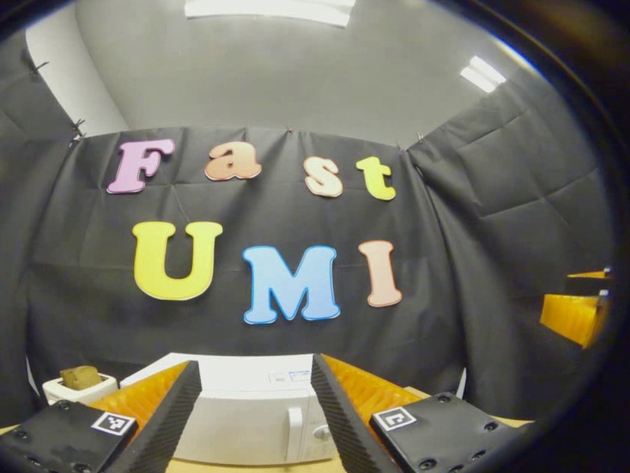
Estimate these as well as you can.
the spot at pixel (379, 302) z-depth = 929 millimetres.
the small white container at (79, 388) depth value = 250 millimetres.
depth at the spot at pixel (155, 119) = 2167 millimetres.
